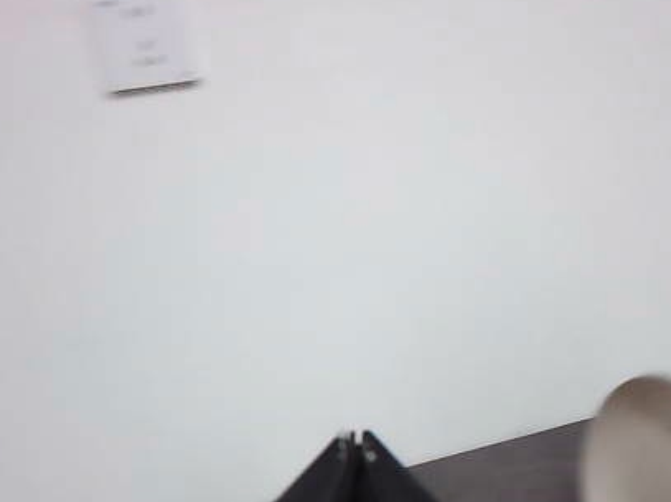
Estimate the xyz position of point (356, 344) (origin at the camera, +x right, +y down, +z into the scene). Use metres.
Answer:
(0.024, 0.103, 0.816)

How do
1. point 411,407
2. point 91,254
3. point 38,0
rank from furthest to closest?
point 411,407, point 91,254, point 38,0

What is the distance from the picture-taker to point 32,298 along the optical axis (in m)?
0.727

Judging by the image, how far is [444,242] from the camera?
81.7 centimetres

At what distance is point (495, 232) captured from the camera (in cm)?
82.9

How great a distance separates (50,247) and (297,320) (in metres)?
0.252

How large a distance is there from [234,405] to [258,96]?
32.2cm

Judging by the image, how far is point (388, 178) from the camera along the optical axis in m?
0.788

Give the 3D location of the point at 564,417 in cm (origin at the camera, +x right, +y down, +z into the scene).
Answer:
(28.2, 20.5, 90.3)

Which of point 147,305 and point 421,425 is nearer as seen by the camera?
point 147,305

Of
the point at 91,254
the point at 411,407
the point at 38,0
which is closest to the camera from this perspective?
the point at 38,0

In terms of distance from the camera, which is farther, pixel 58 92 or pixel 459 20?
pixel 459 20

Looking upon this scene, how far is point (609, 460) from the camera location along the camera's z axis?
1.981ft

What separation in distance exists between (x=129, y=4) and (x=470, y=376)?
527 millimetres

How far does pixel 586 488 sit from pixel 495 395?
0.262 m

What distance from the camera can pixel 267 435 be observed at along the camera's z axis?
0.812 m

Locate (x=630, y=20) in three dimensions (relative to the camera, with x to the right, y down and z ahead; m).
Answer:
(0.317, -0.247, 0.821)

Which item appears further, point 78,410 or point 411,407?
point 411,407

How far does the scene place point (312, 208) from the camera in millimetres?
774

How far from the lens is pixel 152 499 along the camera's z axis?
79.1 cm

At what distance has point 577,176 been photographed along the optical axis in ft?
2.757

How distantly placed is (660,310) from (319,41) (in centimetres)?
52.4

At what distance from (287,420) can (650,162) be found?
506mm
